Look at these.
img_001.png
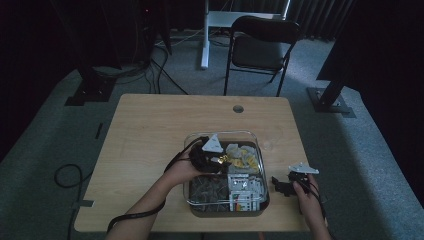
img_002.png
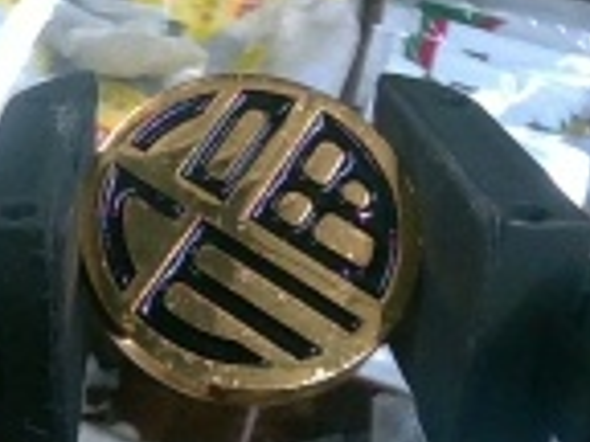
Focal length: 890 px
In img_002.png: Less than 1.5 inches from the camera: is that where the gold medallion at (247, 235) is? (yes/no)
no
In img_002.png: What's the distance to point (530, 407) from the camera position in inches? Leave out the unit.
3.4
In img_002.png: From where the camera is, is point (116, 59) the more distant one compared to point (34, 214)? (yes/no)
yes
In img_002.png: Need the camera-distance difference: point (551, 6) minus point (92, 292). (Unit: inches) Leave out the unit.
6.1
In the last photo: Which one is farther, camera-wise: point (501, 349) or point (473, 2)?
point (473, 2)
